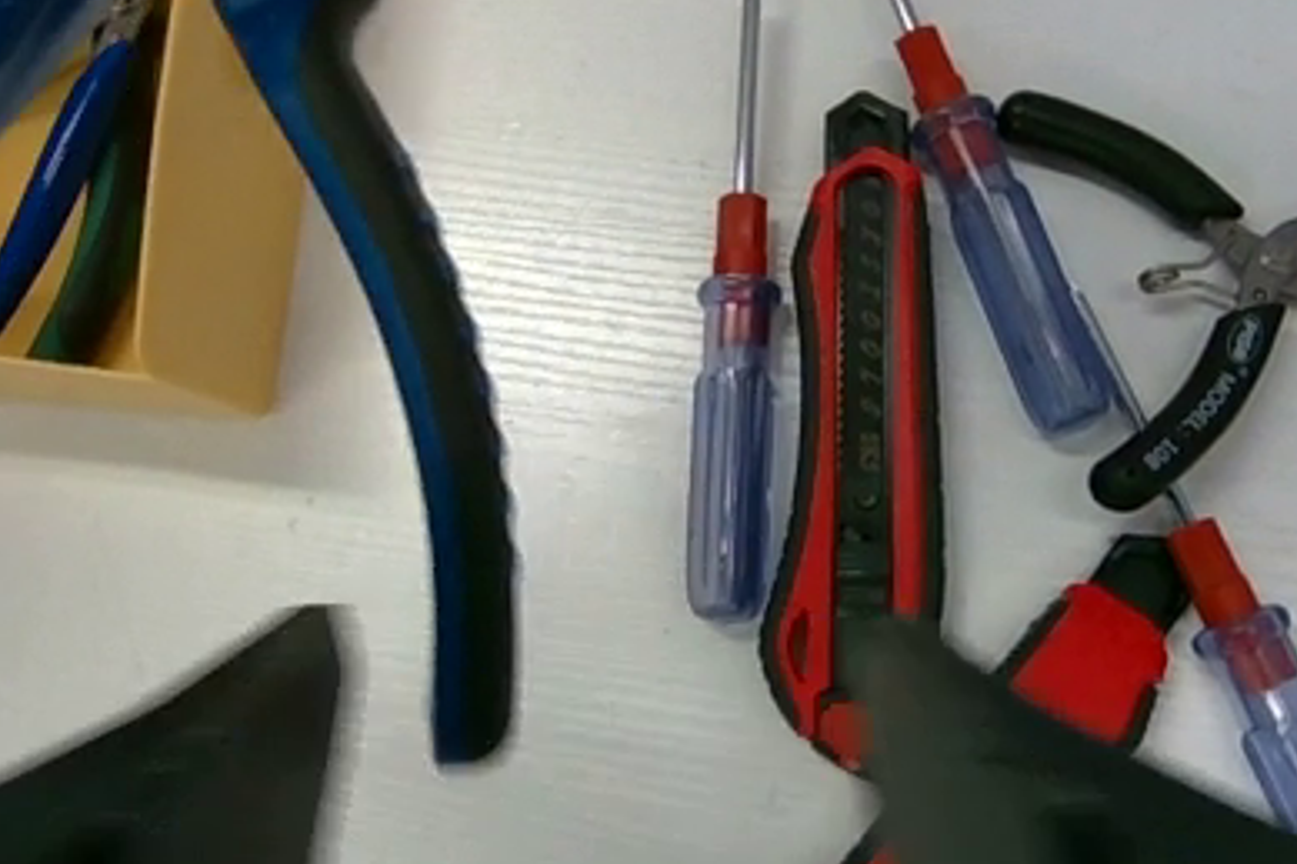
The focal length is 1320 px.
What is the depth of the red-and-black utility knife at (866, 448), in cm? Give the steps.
True span ≈ 15.4 cm
Edges: (839, 761), (897, 106)
Span in the image = sqrt((897 - 839)^2 + (761 - 106)^2) = 658 px
Distance = focal length * true span / span in the image = 1320 * 15.4 / 658 = 30.9 cm
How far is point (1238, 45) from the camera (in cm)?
30.9
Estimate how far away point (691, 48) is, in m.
0.34
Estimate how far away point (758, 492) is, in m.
0.31
